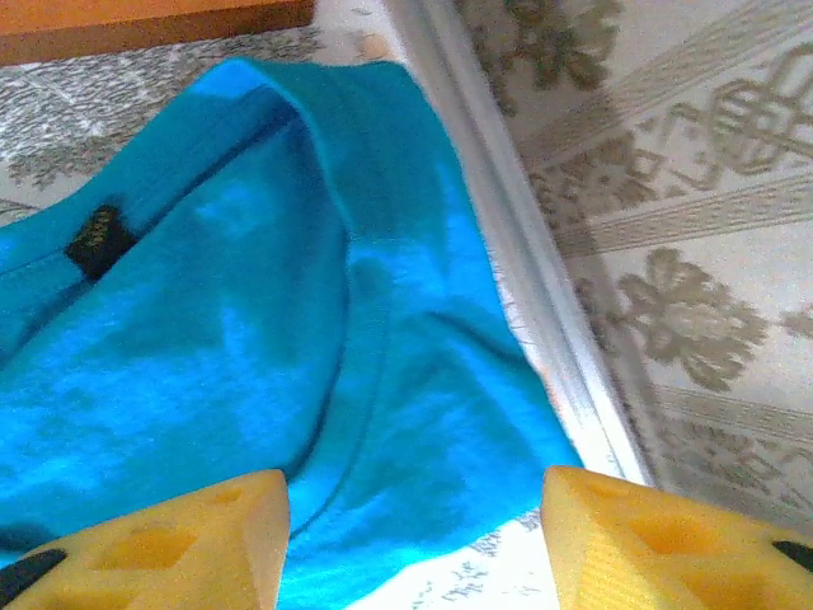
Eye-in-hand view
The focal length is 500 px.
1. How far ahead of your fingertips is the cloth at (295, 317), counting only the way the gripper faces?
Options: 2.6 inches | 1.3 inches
2.6 inches
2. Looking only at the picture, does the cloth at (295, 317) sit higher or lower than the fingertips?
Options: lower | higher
higher
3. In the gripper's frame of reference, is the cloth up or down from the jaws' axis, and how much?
Up 0.2 inches
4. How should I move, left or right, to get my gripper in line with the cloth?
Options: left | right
left
